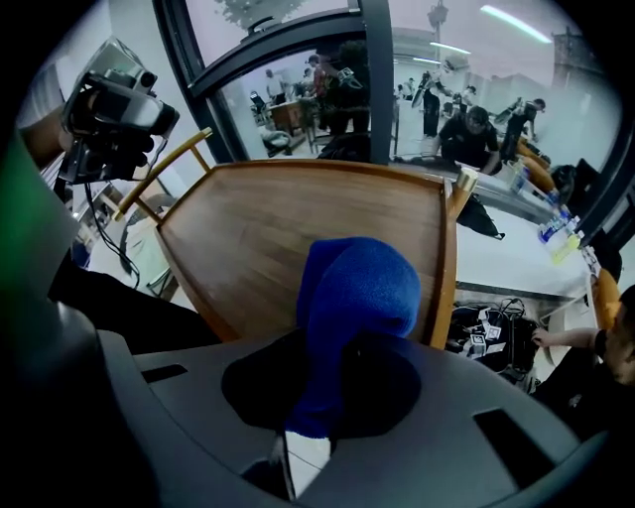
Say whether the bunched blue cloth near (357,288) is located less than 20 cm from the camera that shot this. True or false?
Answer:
True
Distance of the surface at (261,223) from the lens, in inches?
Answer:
8.2 in
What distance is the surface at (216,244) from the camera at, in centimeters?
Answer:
20.6 cm
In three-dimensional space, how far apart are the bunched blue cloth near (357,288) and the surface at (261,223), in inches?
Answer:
7.0 in
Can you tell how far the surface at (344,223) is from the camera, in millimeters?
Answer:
174 mm
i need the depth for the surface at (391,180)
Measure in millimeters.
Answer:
201 mm
